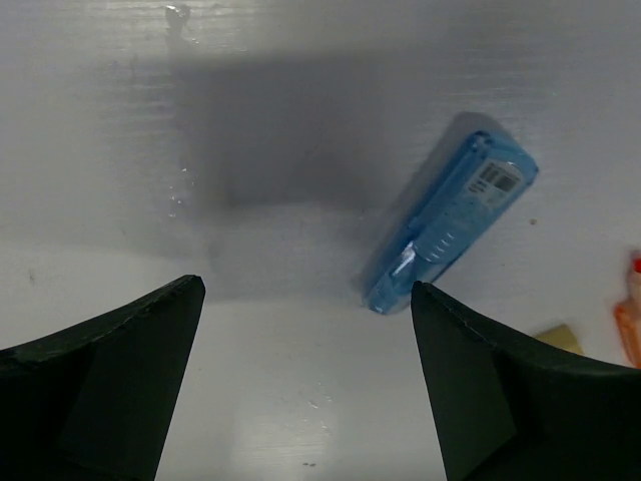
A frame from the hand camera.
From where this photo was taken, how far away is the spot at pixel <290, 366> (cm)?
Around 20.5cm

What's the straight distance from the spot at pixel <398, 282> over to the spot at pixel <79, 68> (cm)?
Around 12.8cm

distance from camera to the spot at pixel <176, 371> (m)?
Around 0.128m

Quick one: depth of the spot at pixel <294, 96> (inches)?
Around 4.8in

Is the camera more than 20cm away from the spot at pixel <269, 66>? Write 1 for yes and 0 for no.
0

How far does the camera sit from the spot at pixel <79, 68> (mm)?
Around 115mm

